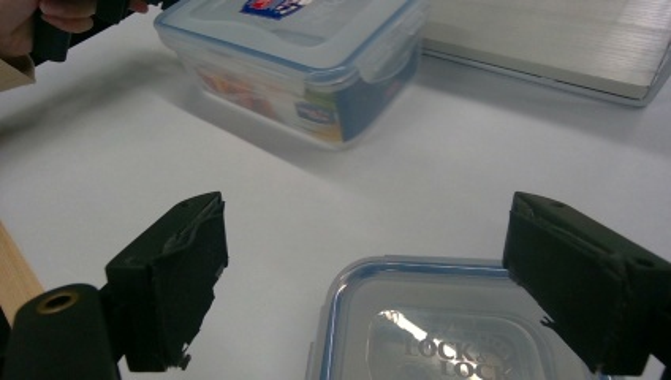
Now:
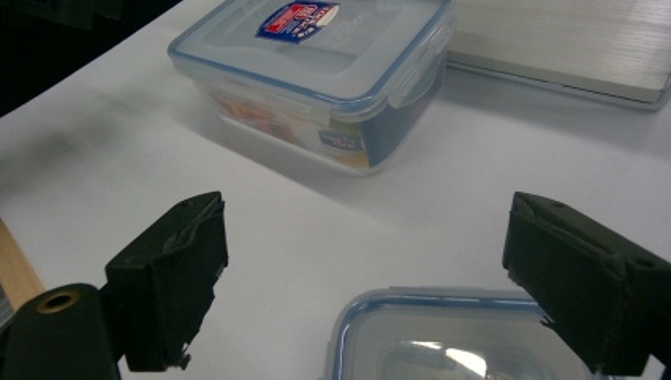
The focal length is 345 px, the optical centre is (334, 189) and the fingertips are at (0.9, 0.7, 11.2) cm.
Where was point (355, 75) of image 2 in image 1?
[330, 48]
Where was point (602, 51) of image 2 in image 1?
[591, 49]
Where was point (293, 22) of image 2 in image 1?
[277, 1]
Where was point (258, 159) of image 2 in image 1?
[237, 133]
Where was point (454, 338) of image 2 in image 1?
[449, 303]
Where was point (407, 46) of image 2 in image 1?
[381, 26]
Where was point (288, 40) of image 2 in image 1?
[271, 16]
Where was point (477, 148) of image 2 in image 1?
[454, 131]
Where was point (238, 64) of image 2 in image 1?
[222, 36]
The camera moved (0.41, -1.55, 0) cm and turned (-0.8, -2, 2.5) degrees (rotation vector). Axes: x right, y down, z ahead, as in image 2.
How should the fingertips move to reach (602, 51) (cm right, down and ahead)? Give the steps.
Same point in image 1: (591, 49)
Lens distortion: small
With the camera's turn undone = (591, 49) rotated by (0.8, 2, -2.5) degrees = (605, 28)
Disparity in y = 28 − 51 = -23 px
Pixels from centre = 28 − 189 = -161 px
Depth = (focal length × move down − pixels from centre × move ahead) / disparity = (345 × (-1.55) − (-161) × 0) / (-23) = (-534.75 − 0) / (-23) = -534.75 / (-23) = 23.2 cm
Right of the camera = (x − centre x) × depth / focal length = (602 − 334) × 23.2 / 345 = 18.0 cm
Down from the camera = (y − centre y) × depth / focal length = (51 − 189) × 23.2 / 345 = -9.3 cm
Offset = (right, down, depth) − fingertips = (18.0, -9.3, 23.2) − (0.9, 0.7, 11.2) = (17.1, -10.0, 12.0) cm
Between the fingers? no
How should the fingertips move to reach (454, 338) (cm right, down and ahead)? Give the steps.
Same point in image 1: (449, 303)
Lens distortion: small
With the camera's turn undone = (449, 303) rotated by (0.8, 2, -2.5) degrees = (467, 294)
Disparity in y = 294 − 338 = -44 px
Pixels from centre = 294 − 189 = 105 px
Depth = (focal length × move down − pixels from centre × move ahead) / disparity = (345 × (-1.55) − 105 × 0) / (-44) = (-534.75 − 0) / (-44) = -534.75 / (-44) = 12.2 cm
Right of the camera = (x − centre x) × depth / focal length = (454 − 334) × 12.2 / 345 = 4.2 cm
Down from the camera = (y − centre y) × depth / focal length = (338 − 189) × 12.2 / 345 = 5.3 cm
Offset = (right, down, depth) − fingertips = (4.2, 5.3, 12.2) − (0.9, 0.7, 11.2) = (3.3, 4.6, 1.0) cm
Between the fingers? no
